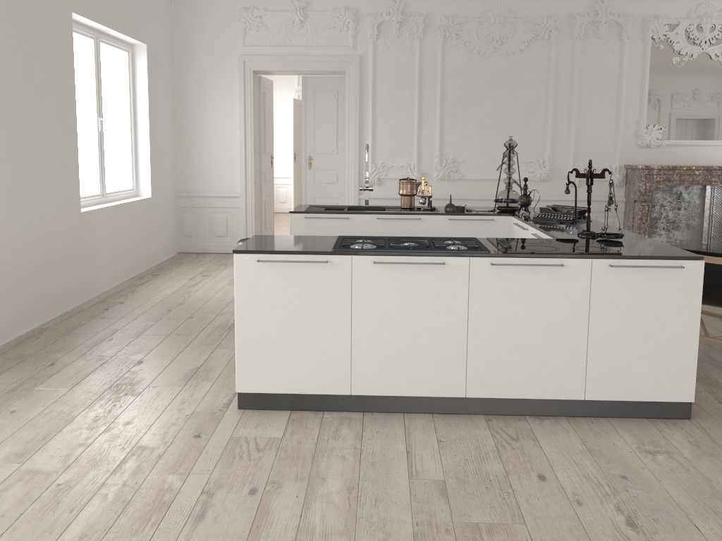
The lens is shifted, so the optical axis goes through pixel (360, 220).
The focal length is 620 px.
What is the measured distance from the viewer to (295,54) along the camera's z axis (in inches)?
317

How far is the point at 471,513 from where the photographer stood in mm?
2461

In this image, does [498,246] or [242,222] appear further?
[242,222]

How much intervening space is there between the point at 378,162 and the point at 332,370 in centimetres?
507

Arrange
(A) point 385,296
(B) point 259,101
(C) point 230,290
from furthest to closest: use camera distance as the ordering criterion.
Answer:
(B) point 259,101 > (C) point 230,290 > (A) point 385,296

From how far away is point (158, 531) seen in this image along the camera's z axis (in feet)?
7.64

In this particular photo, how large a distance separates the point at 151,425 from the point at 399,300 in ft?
4.70

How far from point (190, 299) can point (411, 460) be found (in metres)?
3.50

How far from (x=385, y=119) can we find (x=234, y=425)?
5518mm

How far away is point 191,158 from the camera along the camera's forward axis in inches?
325

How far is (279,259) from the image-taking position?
3.30m

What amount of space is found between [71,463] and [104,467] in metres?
0.17

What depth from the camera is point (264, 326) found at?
334 centimetres

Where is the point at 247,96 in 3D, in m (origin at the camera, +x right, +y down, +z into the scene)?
(-1.47, -1.62, 8.11)

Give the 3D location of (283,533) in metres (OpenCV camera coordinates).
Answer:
(-0.29, 1.17, 2.32)

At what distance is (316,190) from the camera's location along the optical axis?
8.80 m

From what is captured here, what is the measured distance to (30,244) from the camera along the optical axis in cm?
487

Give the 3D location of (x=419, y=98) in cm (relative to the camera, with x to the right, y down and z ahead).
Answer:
(75, -158, 803)

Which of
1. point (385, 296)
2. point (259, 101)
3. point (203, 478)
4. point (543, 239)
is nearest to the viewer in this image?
point (203, 478)

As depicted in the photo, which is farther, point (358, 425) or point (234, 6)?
point (234, 6)

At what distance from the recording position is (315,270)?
130 inches

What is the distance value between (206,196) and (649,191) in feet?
18.4

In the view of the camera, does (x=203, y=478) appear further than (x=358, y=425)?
No
